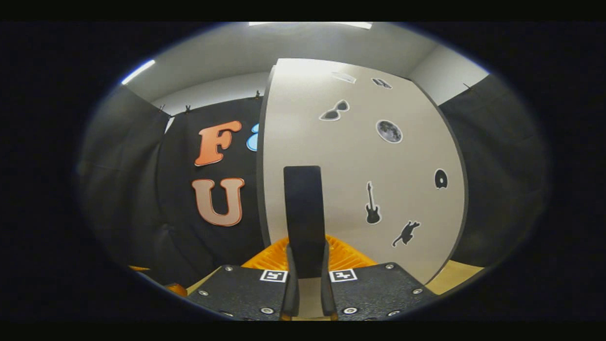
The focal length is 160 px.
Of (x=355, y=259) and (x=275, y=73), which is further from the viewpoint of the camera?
(x=275, y=73)

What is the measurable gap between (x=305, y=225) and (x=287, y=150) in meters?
0.095

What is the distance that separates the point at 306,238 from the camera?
12.3cm

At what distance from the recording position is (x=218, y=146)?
740 millimetres

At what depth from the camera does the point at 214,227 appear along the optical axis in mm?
661

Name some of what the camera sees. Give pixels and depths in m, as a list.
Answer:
- smooth pale cabinet door (356, 161): 0.176 m

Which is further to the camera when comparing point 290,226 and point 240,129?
point 240,129

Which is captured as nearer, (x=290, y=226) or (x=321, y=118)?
(x=290, y=226)

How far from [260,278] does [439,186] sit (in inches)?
10.29

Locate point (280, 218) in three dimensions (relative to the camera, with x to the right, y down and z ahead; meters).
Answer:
(-0.024, 0.055, 0.151)

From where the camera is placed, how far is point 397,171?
177mm

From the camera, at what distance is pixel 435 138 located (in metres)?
0.195

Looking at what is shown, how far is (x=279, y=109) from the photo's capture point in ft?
0.637

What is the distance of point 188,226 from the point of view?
644 mm

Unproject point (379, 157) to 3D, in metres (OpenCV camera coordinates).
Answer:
(0.096, -0.020, 0.181)

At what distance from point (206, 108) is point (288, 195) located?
3.307ft

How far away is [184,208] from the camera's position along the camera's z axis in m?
0.660

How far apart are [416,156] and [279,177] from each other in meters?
0.195
